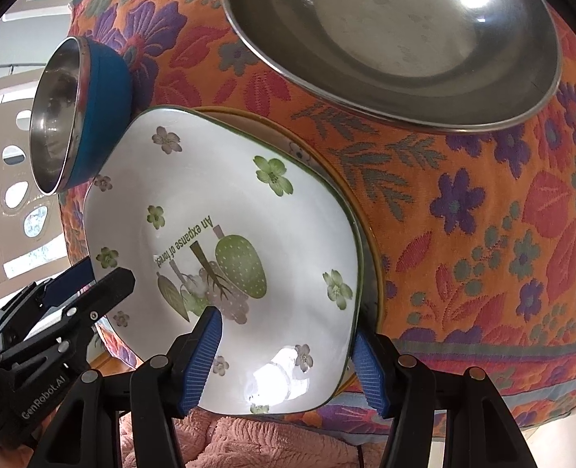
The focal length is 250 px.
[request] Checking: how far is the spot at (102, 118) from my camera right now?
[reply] approx. 4.6 in
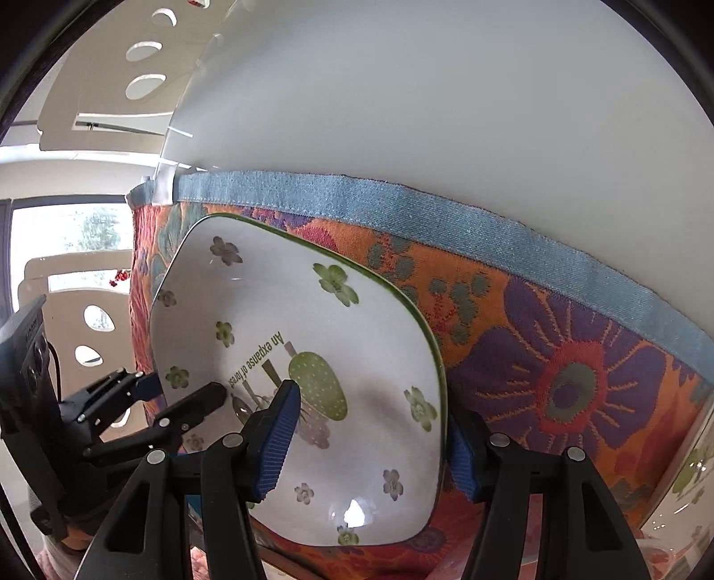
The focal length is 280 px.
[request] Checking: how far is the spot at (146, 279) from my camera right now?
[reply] approx. 6.8 in
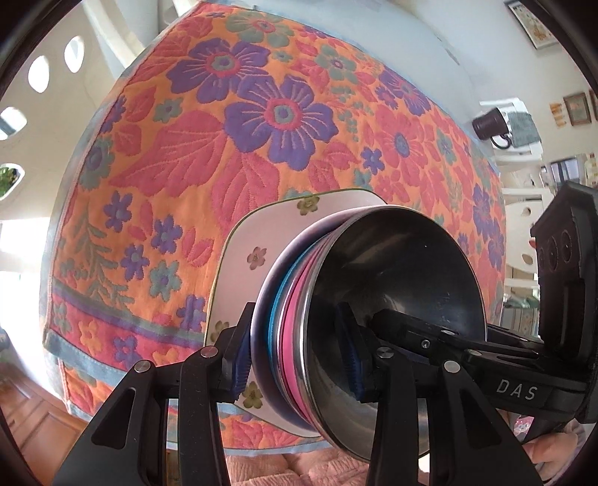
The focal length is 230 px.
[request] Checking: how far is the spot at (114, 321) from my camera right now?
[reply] approx. 5.1 in
